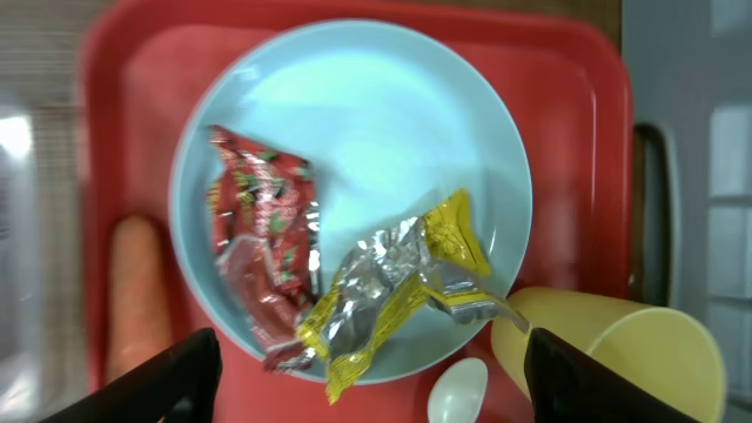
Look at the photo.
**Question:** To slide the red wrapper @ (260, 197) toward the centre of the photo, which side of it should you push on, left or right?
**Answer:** left

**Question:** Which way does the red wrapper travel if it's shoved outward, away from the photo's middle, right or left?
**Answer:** left

